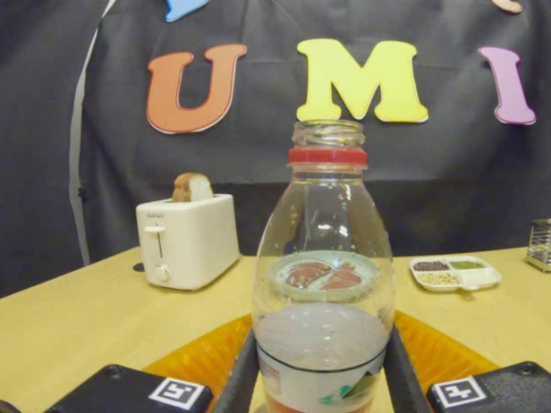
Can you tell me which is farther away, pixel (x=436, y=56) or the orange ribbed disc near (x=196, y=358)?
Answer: Pixel (x=436, y=56)
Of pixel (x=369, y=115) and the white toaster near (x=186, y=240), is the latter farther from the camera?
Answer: No
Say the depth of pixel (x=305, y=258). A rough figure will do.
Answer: 10 cm
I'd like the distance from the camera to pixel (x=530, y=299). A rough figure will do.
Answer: 28 cm
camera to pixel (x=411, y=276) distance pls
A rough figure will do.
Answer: 45 cm
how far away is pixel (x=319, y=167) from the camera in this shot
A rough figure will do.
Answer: 10 cm
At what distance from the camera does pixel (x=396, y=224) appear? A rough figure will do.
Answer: 66 cm
